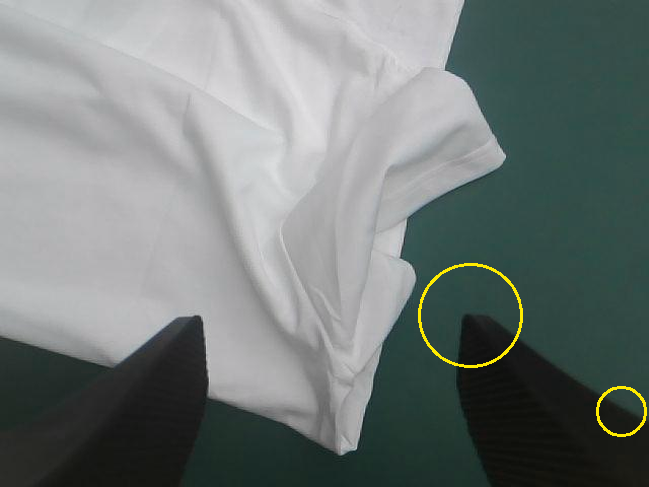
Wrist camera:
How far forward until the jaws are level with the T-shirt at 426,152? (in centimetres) Around 19.2 cm
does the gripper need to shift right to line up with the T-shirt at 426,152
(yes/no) Yes
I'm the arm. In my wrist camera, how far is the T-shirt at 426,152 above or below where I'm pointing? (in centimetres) Up 0.5 cm
